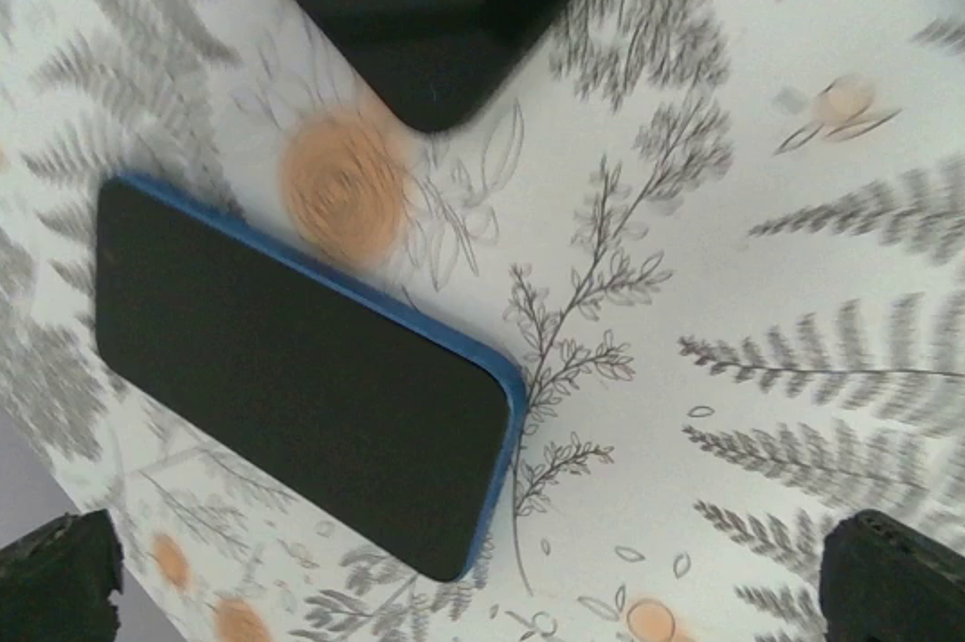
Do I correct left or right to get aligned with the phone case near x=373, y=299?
left
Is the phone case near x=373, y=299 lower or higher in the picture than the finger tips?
higher
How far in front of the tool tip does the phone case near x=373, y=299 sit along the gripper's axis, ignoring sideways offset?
about 105mm
